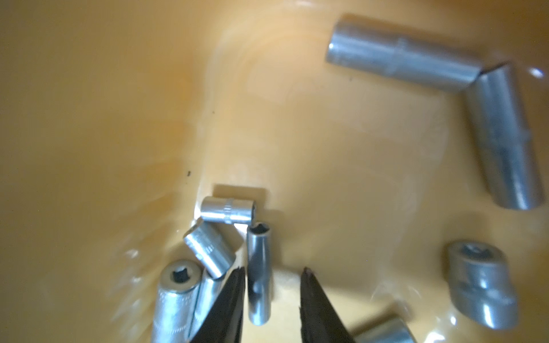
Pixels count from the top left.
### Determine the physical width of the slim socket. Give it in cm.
1.2 centimeters or so.

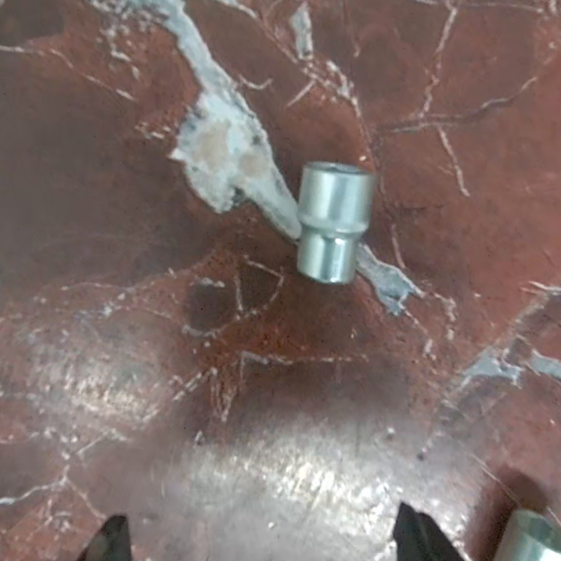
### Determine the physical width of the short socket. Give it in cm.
1.5 centimeters or so.

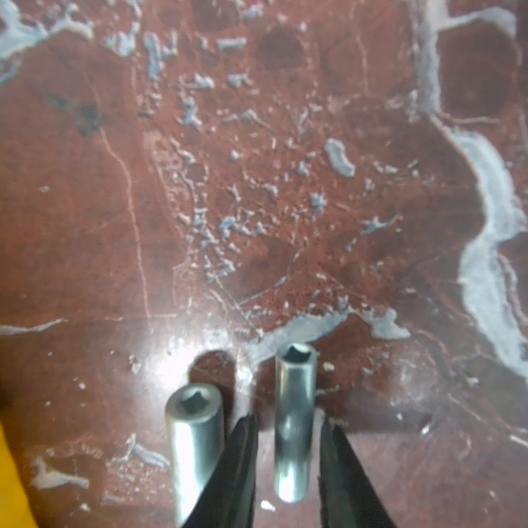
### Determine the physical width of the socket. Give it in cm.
1.2 centimeters or so.

